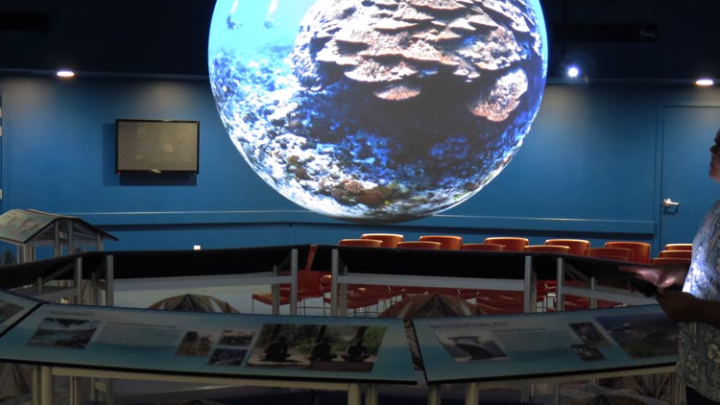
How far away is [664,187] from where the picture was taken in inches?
486

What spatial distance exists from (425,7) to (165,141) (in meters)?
9.92

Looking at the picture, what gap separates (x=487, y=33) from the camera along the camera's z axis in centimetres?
301

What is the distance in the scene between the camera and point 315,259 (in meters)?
6.38

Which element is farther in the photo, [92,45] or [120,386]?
[92,45]

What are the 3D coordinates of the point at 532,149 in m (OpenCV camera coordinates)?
(2.42, -0.75, 12.63)

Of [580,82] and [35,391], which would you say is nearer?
[35,391]

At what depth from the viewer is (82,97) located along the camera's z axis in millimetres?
12140

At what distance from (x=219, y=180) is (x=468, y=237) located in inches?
144

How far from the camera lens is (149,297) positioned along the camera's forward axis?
1090cm

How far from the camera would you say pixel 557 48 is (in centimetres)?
1112

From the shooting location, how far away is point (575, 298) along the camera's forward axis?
7838 millimetres

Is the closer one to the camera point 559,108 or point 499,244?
point 499,244

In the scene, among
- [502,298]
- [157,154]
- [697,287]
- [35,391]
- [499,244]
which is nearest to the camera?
[697,287]

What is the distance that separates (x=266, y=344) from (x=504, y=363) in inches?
32.7

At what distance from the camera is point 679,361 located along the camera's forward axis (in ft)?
9.27

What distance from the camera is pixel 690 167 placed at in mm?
12275

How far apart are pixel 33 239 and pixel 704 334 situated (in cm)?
526

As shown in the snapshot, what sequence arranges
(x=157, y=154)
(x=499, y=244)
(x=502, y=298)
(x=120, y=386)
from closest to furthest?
1. (x=120, y=386)
2. (x=502, y=298)
3. (x=499, y=244)
4. (x=157, y=154)

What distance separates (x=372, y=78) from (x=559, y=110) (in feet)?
33.3

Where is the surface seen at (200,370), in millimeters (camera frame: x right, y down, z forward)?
(-533, 562, 2980)

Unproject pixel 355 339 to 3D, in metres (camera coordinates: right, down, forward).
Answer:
(-0.02, 0.48, 3.12)

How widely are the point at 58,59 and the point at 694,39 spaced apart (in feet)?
26.2
